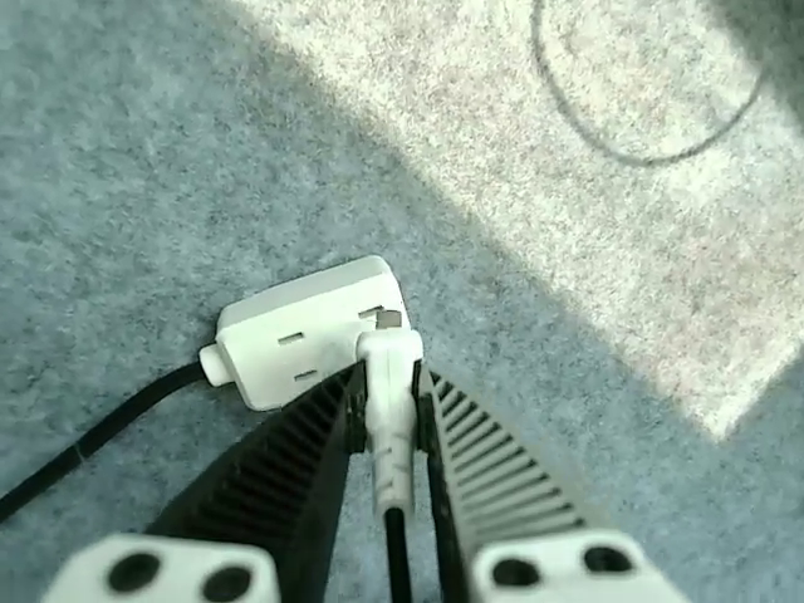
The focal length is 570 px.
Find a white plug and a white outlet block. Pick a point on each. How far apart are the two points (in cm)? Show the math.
White plug: at (390, 351), depth ≈ 12.8 cm
White outlet block: at (285, 338), depth ≈ 15.2 cm
Offset across the image ≈ 2.8 cm
Depth offset = 15.2 − 12.8 = 2.4 cm
Distance = √(offset across the image² + depth offset²) = √(2.8² + 2.4²) = 3.7 cm
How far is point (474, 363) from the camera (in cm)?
19.2
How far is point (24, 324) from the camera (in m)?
0.145
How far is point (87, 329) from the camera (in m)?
0.150
